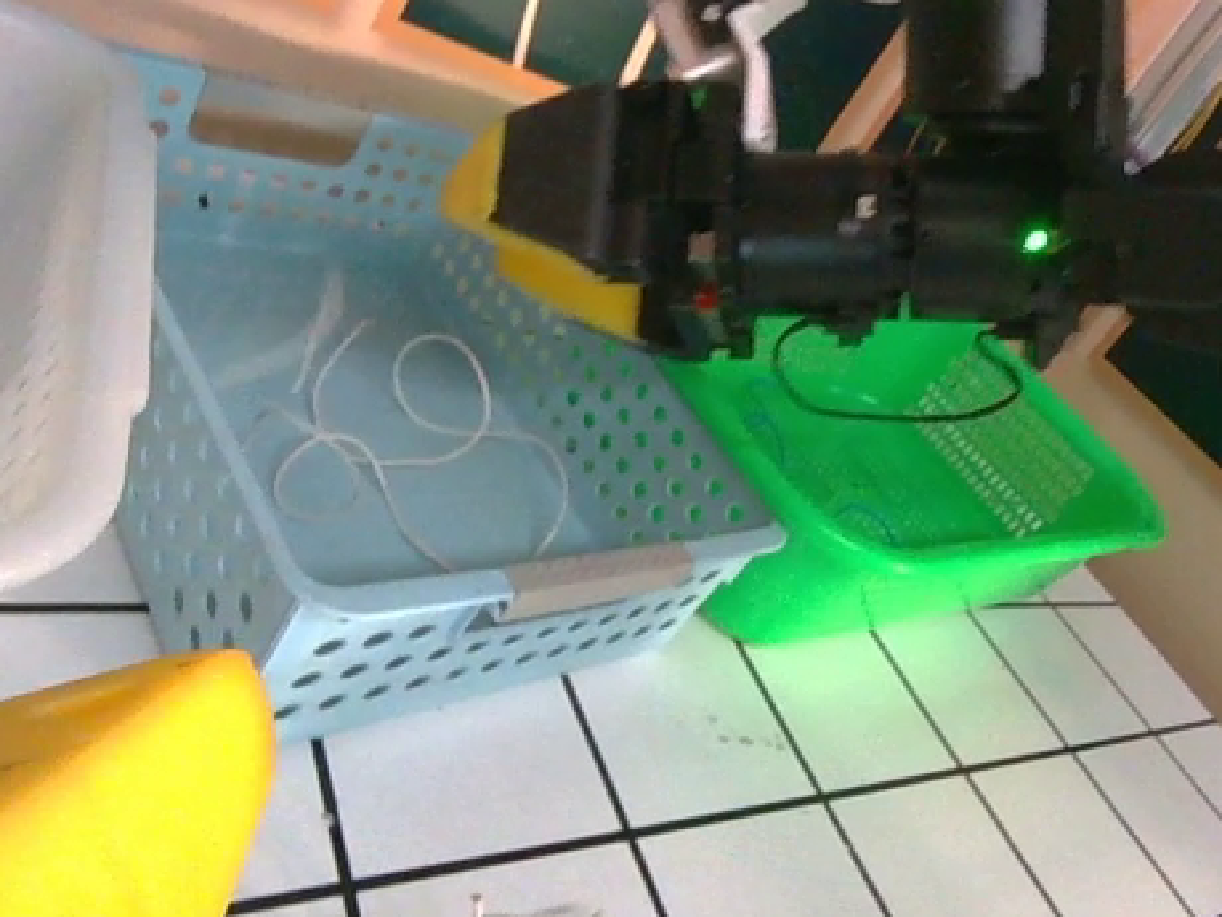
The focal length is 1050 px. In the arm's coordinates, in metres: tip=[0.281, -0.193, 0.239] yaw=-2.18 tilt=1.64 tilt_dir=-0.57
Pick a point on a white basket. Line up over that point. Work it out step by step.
White basket: at (41, 147)
Spot straight below the gripper: below the image
Gap right in the image ~ -0.204 m
Gap up in the image ~ 0.273 m
Image right, in the arm's axes = (cos(yaw), sin(yaw)) = (cos(-2.18), sin(-2.18)) = (-0.572, -0.820)
Image up, in the arm's axes = (-sin(yaw), cos(yaw)) = (0.820, -0.572)
Move = gap right * image right + gap up * image up = -0.204 * (-0.572, -0.820) + 0.273 * (0.820, -0.572) = (0.341, 0.011) m
Goal = tip + move = (0.281, -0.193) + (0.341, 0.011) = (0.622, -0.182) m
Distance to move = sqrt(0.341**2 + 0.011**2) = 0.341 m
Lined up before the move (within 0.02 m)? 0.341 >= 0.02, so no
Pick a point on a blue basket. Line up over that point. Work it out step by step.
Blue basket: at (306, 596)
Spot straight below the gripper: below the image
Gap right in the image ~ -0.048 m
Gap up in the image ~ 0.142 m
Image right, in the arm's axes = (cos(yaw), sin(yaw)) = (cos(-2.18), sin(-2.18)) = (-0.572, -0.820)
Image up, in the arm's axes = (-sin(yaw), cos(yaw)) = (0.820, -0.572)
Move = gap right * image right + gap up * image up = -0.048 * (-0.572, -0.820) + 0.142 * (0.820, -0.572) = (0.144, -0.042) m
Goal = tip + move = (0.281, -0.193) + (0.144, -0.042) = (0.425, -0.235) m
Distance to move = sqrt(0.144**2 + (-0.042)**2) = 0.150 m
Lined up before the move (within 0.02 m)? 0.150 >= 0.02, so no
